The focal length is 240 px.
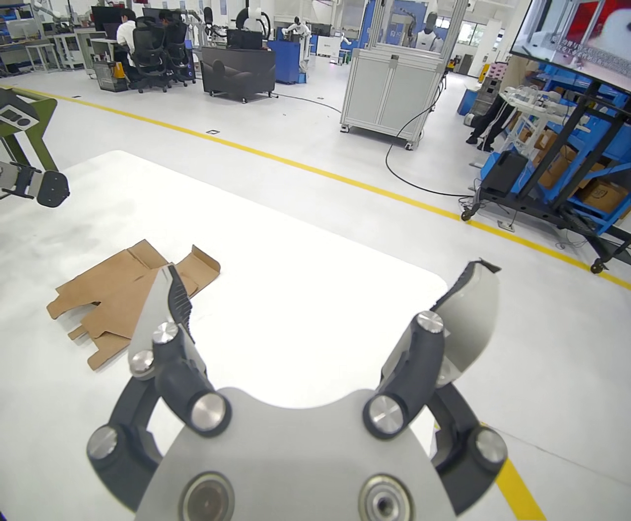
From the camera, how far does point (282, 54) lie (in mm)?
4416

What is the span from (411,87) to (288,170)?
1.737 metres

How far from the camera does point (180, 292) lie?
0.348 feet

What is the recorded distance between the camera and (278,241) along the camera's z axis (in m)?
0.505

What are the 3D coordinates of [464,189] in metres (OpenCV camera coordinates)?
(1.595, -0.665, 2.199)

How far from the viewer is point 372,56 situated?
2.412m

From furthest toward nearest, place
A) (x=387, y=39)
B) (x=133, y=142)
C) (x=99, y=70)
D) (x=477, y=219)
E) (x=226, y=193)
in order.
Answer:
(x=99, y=70), (x=387, y=39), (x=133, y=142), (x=477, y=219), (x=226, y=193)

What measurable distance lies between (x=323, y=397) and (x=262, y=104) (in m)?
4.256

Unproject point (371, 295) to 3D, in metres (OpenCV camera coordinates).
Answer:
(0.127, 0.071, 0.428)

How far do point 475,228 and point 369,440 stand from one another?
84.32 inches

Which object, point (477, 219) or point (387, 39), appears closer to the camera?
point (477, 219)

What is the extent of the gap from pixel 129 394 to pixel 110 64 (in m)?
5.241

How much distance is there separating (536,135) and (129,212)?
2.774 metres

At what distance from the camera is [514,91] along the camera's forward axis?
1893mm

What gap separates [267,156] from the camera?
2.299m

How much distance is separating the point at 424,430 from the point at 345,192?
1.818m

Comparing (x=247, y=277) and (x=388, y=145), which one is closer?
(x=247, y=277)

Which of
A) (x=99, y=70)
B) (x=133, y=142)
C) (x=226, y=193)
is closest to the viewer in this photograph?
(x=226, y=193)

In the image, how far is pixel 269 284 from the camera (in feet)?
1.403

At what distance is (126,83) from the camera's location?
358.8cm

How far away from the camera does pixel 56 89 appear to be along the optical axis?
3629mm

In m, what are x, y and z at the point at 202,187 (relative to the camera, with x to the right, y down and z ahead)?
(-0.259, -0.182, 0.616)

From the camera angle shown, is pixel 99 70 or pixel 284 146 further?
pixel 99 70
